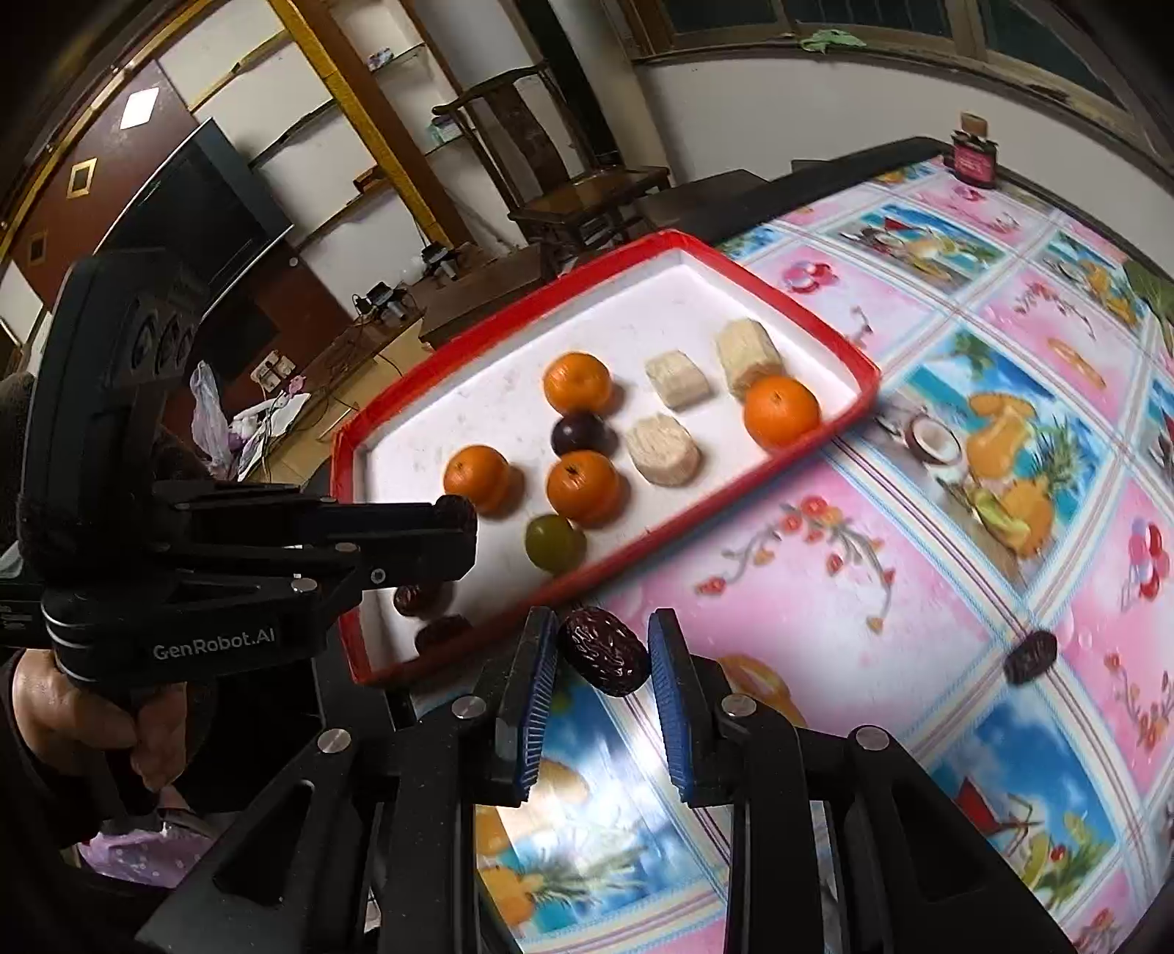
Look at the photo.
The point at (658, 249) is 1 inch above the table.
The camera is 7 inches above the table.
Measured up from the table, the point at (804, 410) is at 1 inch.
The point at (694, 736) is 4 inches above the table.
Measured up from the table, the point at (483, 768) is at 4 inches.
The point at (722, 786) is 4 inches above the table.
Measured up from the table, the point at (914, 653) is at 0 inches.
